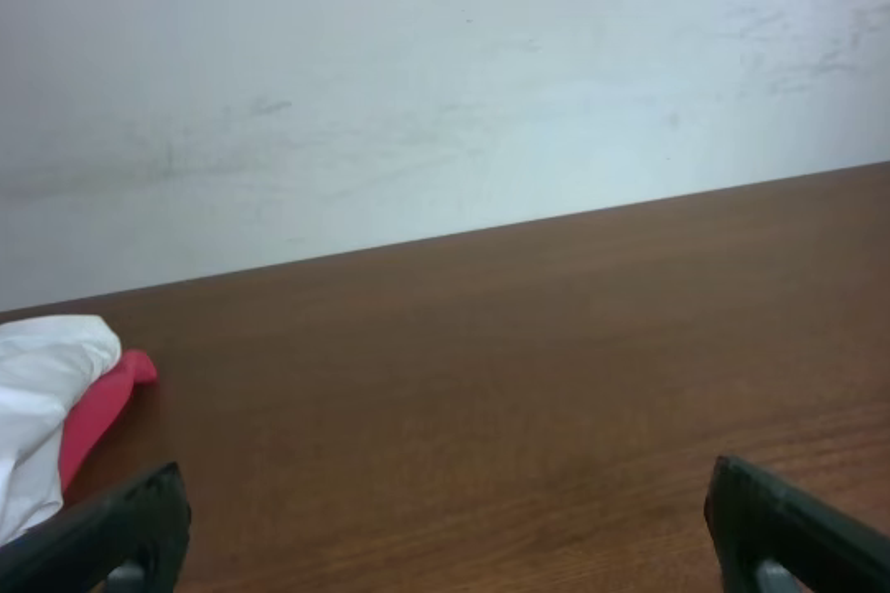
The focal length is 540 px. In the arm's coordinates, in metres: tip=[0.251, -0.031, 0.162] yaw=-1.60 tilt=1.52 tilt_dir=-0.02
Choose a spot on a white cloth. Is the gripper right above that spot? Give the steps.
White cloth: pixel (9, 373)
Where the gripper would land: below the image
Gap right in the image ≈ -0.273 m
Gap up in the image ≈ 0.186 m
Image right, in the arm's axes = (cos(yaw), sin(yaw)) = (cos(-1.60), sin(-1.60)) = (-0.029, -1.000)
Image up, in the arm's axes = (-sin(yaw), cos(yaw)) = (1.000, -0.029)
Move = gap right · image right + gap up · image up = -0.273 · (-0.029, -1.000) + 0.186 · (1.000, -0.029) = (0.194, 0.268) m
Goal = tip + move = (0.251, -0.031) + (0.194, 0.268) = (0.445, 0.237) m
Length of the move = √(0.194² + 0.268²) = 0.331 m
Lined up (within 0.02 m)? 0.331 ≥ 0.02, so no
